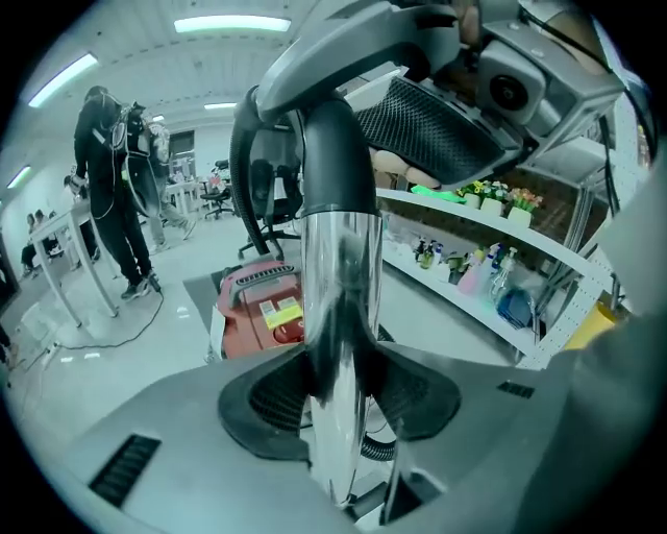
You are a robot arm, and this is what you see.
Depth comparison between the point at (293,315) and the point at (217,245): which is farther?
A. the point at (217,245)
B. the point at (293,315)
A. the point at (217,245)
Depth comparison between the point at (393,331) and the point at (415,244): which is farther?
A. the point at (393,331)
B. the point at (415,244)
B. the point at (415,244)
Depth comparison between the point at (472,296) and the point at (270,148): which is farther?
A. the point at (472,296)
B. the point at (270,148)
B. the point at (270,148)
